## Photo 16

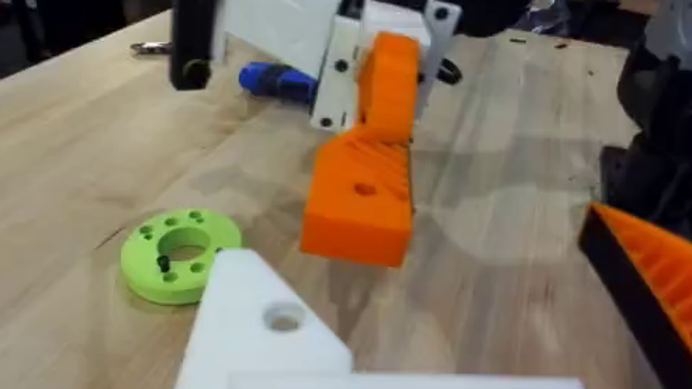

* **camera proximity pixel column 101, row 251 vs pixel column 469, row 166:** pixel column 101, row 251
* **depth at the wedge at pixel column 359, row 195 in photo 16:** 18.8cm
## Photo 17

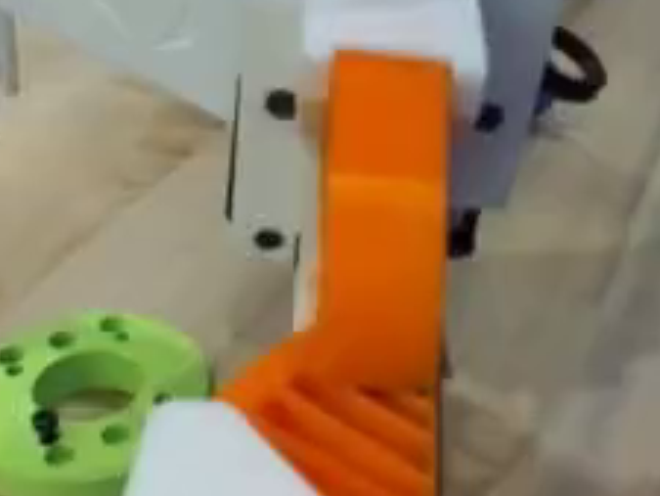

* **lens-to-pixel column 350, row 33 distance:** 18.5cm
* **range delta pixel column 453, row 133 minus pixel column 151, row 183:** -35.7cm
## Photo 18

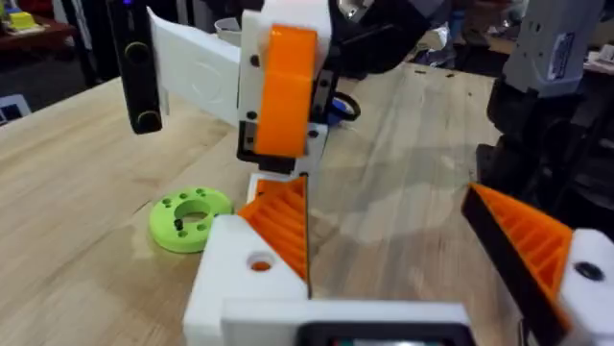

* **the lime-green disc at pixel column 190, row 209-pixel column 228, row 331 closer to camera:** pixel column 228, row 331
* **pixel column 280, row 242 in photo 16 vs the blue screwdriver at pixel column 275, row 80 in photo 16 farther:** the blue screwdriver at pixel column 275, row 80 in photo 16
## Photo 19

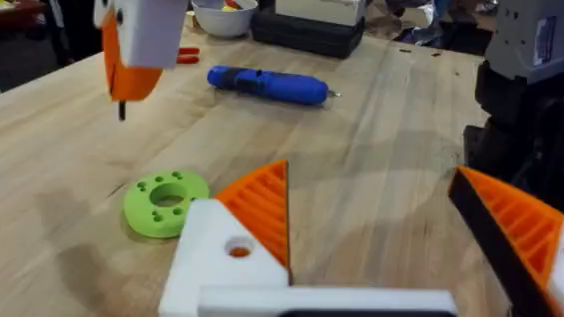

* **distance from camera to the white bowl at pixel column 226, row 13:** 78.8cm
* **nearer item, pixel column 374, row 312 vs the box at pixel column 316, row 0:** pixel column 374, row 312
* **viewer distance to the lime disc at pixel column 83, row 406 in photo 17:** 40.3cm
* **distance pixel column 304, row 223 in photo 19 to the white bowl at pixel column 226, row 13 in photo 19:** 57.3cm
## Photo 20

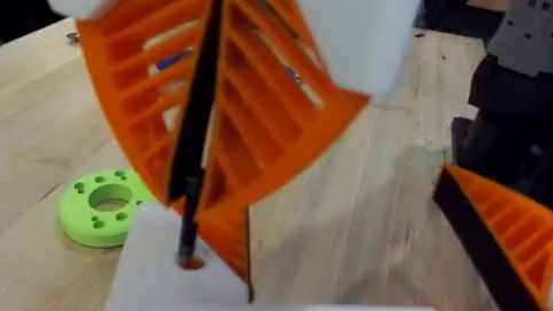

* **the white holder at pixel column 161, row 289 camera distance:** 11.6cm
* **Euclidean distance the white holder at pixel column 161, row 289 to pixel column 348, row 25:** 8.6cm
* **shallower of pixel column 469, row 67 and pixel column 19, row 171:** pixel column 19, row 171
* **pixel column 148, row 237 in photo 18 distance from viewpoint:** 37.3cm
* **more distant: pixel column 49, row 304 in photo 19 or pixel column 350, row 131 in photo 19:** pixel column 350, row 131 in photo 19
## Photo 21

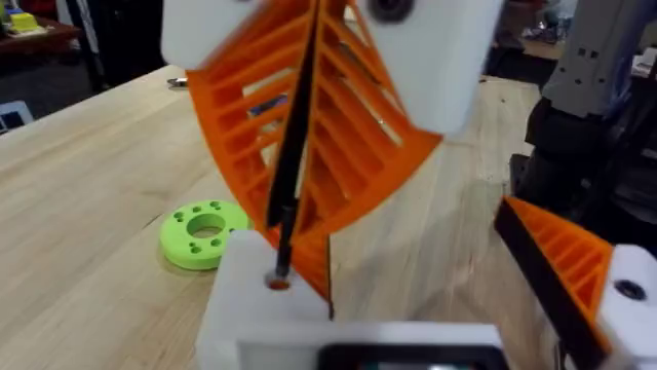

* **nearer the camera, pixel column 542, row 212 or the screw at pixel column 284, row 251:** the screw at pixel column 284, row 251
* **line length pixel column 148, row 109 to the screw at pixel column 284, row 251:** 59.7cm
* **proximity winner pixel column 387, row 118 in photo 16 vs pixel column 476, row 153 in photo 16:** pixel column 387, row 118 in photo 16
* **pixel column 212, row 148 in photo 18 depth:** 52.4cm
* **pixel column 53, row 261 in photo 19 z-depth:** 33.1cm
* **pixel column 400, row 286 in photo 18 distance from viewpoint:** 34.5cm
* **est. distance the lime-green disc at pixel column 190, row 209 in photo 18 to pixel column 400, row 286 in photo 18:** 24.2cm
